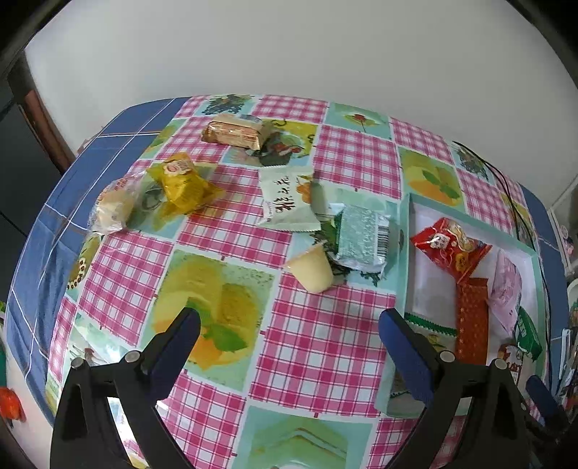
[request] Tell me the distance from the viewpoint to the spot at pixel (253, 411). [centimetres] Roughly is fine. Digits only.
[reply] 15
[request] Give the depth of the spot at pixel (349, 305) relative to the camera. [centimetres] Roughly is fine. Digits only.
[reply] 20
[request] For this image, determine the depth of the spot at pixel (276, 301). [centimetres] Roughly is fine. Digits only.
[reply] 20
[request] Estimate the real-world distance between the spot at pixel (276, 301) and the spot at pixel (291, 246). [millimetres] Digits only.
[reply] 58
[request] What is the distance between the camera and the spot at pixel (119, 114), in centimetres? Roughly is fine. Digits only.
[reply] 40
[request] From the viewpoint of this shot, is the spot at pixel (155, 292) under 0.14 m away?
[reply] no
